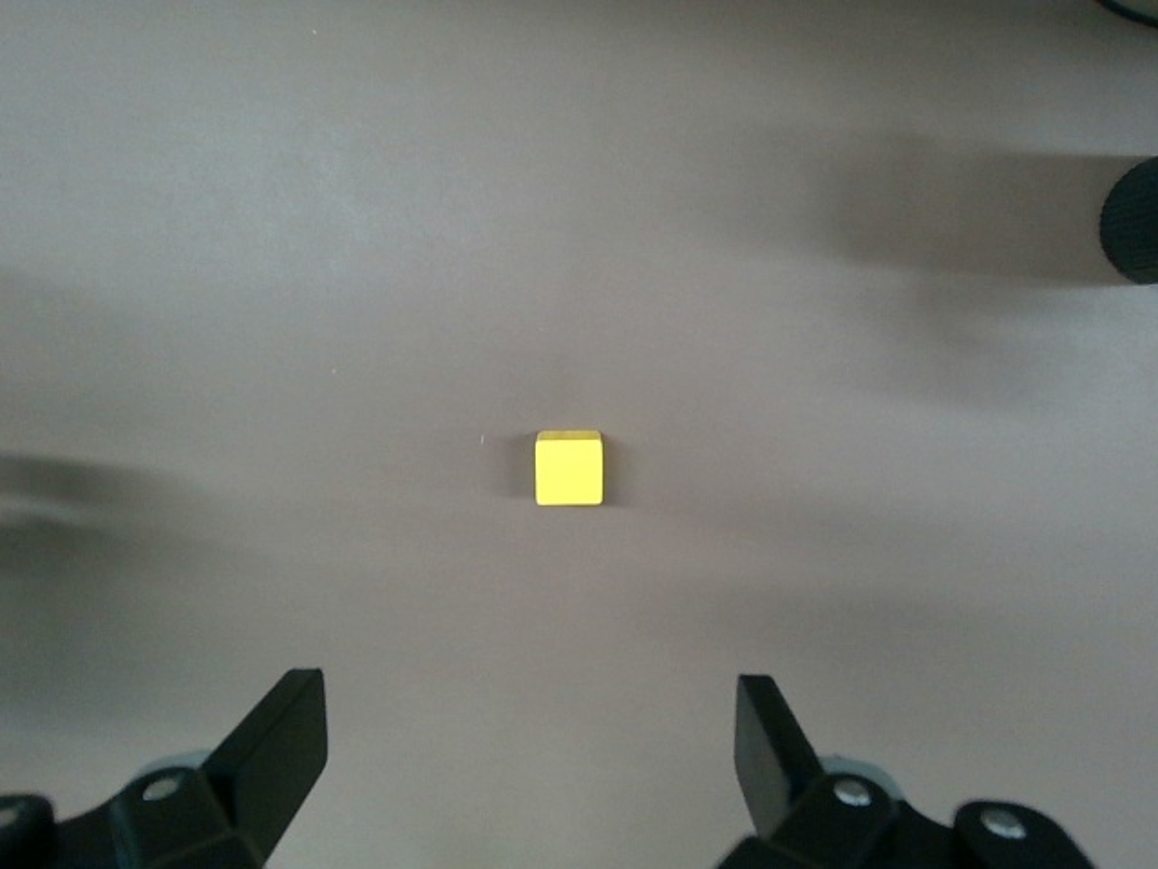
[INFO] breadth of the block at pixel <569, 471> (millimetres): 52
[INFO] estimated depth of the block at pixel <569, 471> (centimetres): 52.3
